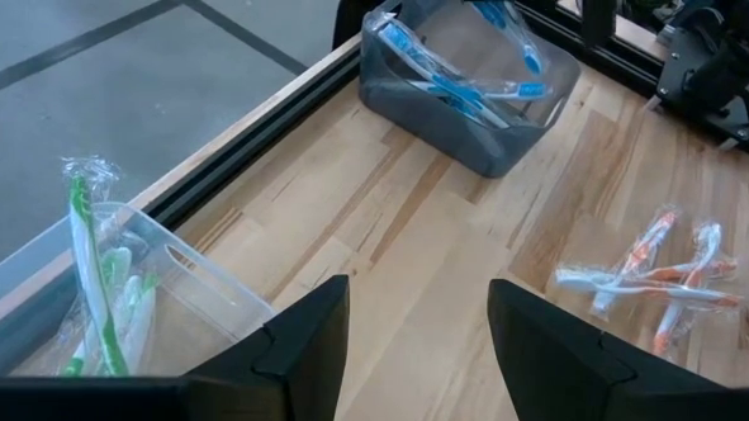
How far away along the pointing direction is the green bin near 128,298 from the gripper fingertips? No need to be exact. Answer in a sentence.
It's 0.12 meters.
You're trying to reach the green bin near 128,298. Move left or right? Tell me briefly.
Looks like left.
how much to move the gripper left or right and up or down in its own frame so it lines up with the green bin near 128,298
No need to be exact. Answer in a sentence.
It's 0.17 meters to the left and 0.07 meters down.
